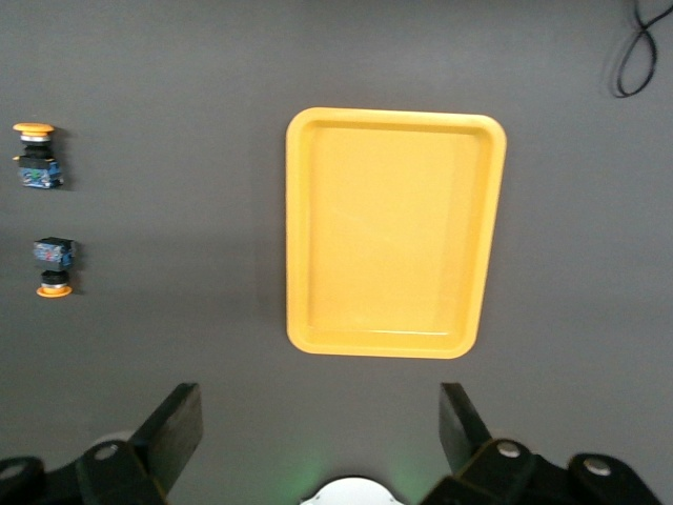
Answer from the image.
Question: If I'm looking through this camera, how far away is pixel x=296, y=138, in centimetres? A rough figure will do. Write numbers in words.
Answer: Forty-nine centimetres

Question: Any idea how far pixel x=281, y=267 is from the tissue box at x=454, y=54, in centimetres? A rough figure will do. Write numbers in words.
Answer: No tissue box visible

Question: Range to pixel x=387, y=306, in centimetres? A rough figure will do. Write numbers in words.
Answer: Fifty-nine centimetres

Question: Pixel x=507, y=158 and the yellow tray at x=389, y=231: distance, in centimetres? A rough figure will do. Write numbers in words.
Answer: Eighteen centimetres

